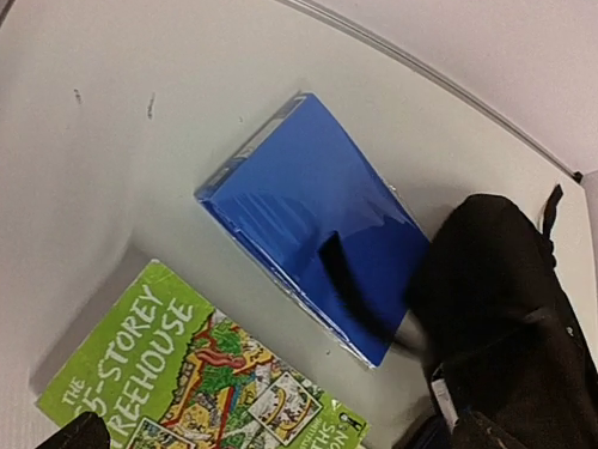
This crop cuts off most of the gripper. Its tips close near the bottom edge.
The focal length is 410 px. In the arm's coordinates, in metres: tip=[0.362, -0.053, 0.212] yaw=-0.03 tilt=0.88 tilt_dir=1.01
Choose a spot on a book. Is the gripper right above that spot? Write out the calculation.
Book: pixel (221, 432)
Spot straight below the gripper: (142, 378)
Gap right in the picture ≈ 0.051 m
Gap up in the picture ≈ -0.035 m
Picture right, in the arm's axes = (cos(yaw), sin(yaw)) = (cos(-0.03), sin(-0.03)) = (1.000, -0.030)
Picture up, in the arm's axes = (-sin(yaw), cos(yaw)) = (0.030, 1.000)
Move = gap right · picture right + gap up · picture up = 0.051 · (1.000, -0.030) + (-0.035) · (0.030, 1.000) = (0.050, -0.037) m
Target = tip + move = (0.362, -0.053) + (0.050, -0.037) = (0.412, -0.090) m
Distance to move = √(0.050² + (-0.037)²) = 0.062 m
Lined up (within 0.02 m)? 0.062 ≥ 0.02, so no
